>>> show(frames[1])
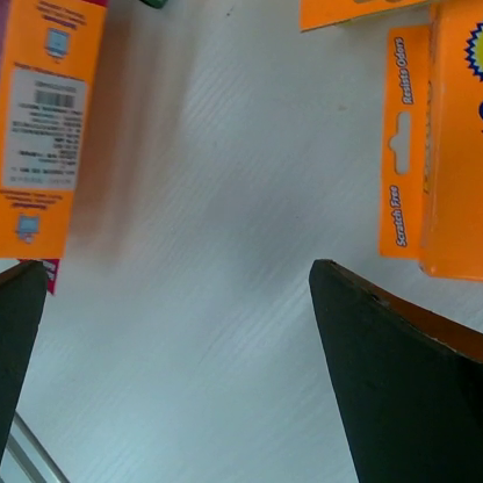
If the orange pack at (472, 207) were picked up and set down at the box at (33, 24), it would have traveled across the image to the left.
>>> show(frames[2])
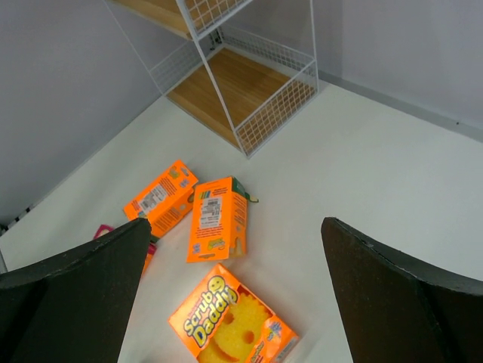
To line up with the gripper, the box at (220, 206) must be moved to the right in this image.
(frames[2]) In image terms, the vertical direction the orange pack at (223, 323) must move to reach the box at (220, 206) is up.
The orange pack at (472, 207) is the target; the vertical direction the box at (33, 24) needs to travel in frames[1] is down.
